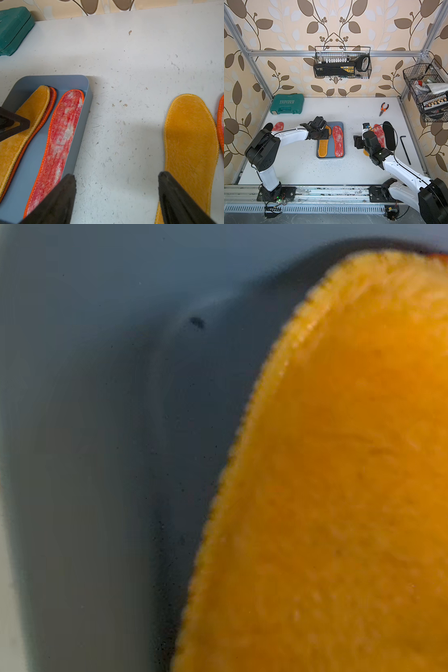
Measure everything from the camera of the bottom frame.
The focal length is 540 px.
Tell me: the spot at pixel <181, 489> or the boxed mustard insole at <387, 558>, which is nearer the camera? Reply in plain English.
The boxed mustard insole at <387, 558> is closer.
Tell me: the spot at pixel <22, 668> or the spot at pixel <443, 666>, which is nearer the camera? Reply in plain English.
The spot at pixel <443, 666> is closer.
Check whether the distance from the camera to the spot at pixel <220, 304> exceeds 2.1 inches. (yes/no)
Yes.
